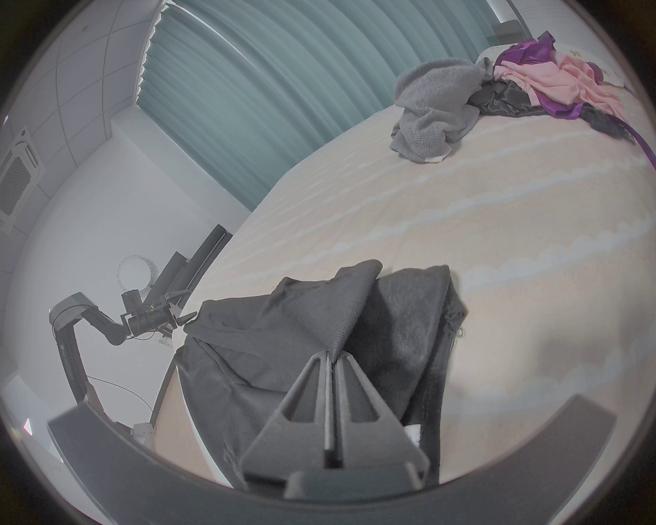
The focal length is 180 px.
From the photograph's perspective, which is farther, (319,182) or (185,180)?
(185,180)

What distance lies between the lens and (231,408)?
142 millimetres

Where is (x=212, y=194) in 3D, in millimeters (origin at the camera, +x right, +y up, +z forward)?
(-1606, 951, 2094)

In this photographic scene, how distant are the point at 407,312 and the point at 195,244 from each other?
8.789 ft

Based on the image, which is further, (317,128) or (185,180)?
(185,180)

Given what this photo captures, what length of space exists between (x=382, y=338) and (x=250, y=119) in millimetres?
2059

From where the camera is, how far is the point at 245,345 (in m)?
0.195

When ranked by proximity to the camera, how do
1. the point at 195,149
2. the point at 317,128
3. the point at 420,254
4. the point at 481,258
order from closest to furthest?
the point at 481,258, the point at 420,254, the point at 317,128, the point at 195,149

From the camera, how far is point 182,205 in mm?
1889

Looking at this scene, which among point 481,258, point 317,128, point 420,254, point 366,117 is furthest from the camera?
point 317,128

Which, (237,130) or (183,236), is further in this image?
(183,236)

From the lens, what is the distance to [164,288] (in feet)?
5.435

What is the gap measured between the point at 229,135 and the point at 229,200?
0.970 meters

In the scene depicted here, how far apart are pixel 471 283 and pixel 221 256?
0.965m

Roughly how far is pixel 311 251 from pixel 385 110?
3.238 ft

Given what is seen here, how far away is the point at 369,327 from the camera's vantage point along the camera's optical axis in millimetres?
108

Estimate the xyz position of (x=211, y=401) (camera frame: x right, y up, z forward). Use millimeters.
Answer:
(-153, -181, 168)

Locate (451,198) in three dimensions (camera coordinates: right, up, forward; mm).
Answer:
(123, 64, 148)

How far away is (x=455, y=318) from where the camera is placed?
91mm

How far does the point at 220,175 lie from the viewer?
6.751 feet

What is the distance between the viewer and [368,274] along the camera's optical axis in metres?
0.123

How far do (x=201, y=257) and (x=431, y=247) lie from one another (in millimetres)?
2541

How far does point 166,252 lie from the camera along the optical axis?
1772mm
